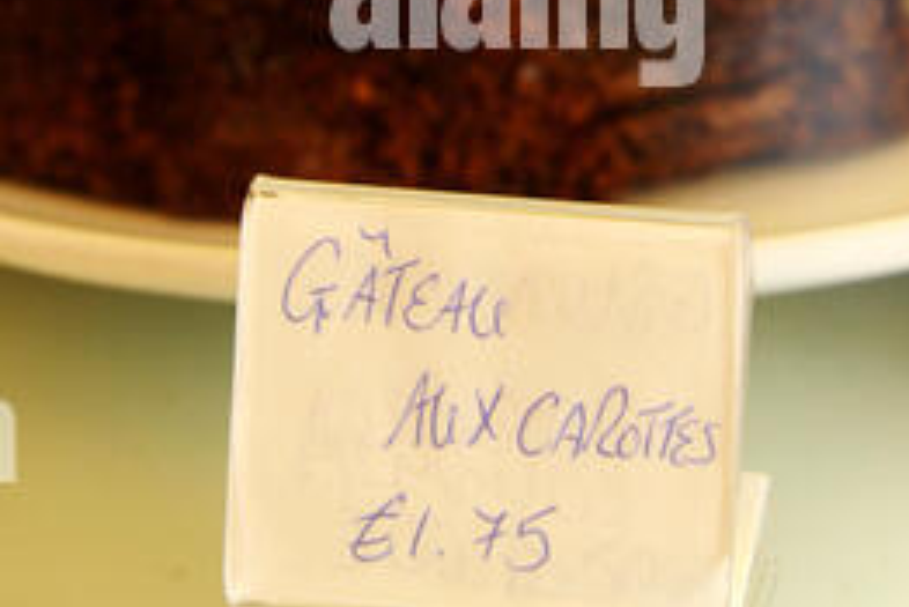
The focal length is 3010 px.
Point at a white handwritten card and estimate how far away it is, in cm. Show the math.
Pixel: (483, 414)
Opposite edges: (241, 386), (733, 442)
Span in pixels = sqrt((733 - 241)**2 + (442 - 386)**2) = 495 px
Real span ~ 7.3 cm
Distance = focal length * real span / span in pixels = 3010 * 7.3 / 495 = 44.4 cm
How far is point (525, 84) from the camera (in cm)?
54.0
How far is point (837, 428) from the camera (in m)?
0.507
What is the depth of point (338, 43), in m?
0.534
